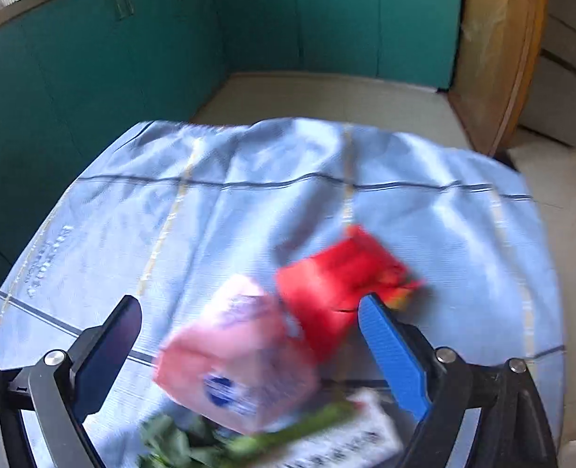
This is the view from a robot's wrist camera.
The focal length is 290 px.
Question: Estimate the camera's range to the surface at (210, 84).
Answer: 129.2 cm

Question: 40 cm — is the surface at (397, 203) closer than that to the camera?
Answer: yes

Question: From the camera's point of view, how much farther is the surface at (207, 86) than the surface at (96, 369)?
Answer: 119.9 cm

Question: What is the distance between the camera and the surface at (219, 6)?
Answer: 114.0 cm

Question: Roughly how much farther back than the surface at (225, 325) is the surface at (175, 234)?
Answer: 11.4 cm

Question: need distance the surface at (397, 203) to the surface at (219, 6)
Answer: 153.2 cm

